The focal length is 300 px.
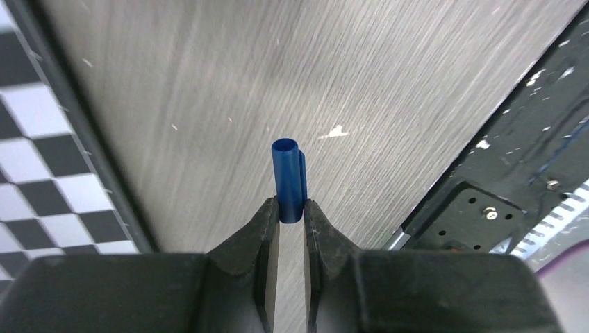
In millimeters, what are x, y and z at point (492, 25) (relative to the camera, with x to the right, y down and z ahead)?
(130, -94, 195)

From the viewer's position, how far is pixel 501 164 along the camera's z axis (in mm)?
244

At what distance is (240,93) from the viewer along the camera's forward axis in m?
0.22

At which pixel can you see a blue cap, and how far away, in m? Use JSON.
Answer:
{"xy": [287, 177], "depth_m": 0.127}

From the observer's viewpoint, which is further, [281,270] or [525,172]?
[281,270]

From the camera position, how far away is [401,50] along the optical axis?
205 mm

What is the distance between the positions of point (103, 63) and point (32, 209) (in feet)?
0.49

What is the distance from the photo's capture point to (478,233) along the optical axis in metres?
0.27

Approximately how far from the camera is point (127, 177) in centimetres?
26.1

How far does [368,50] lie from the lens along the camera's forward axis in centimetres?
20.5

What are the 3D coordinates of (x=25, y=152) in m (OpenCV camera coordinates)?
(-0.207, -0.012, 0.229)

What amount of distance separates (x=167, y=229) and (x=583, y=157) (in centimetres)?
36.4

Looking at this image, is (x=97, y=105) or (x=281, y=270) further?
(x=281, y=270)

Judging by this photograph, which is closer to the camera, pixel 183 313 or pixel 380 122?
pixel 183 313

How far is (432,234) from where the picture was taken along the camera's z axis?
274 mm

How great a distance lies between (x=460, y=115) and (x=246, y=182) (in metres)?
0.18

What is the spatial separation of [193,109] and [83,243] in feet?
0.56

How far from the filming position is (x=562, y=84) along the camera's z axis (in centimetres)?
21.2
